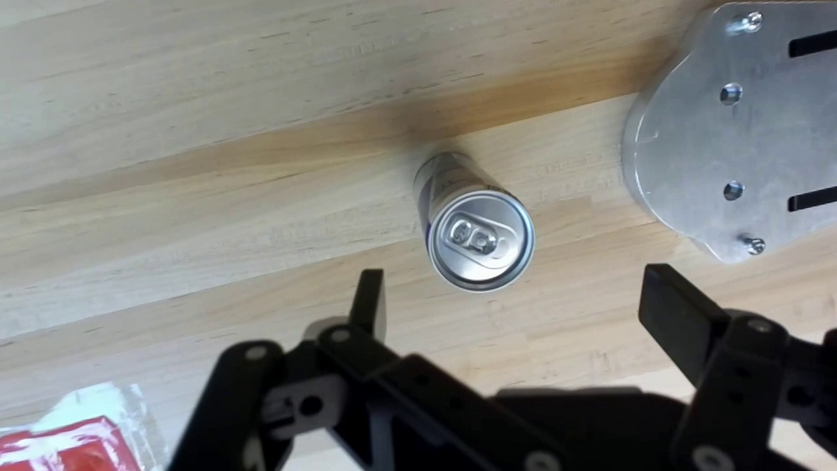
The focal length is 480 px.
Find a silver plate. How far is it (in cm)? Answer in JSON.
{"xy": [710, 139], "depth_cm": 33.9}
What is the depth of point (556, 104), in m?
0.335
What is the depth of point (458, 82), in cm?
32.6
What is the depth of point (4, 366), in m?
0.361
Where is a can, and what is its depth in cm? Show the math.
Position in the image: (478, 226)
Opposite edges: (433, 265), (500, 186)
Size in the image = sqrt((500 - 433)**2 + (265 - 186)**2) = 104 px
Actual size ~ 4.8 cm
Distance = focal length * actual size / size in the image = 480 * 4.8 / 104 = 22.2 cm
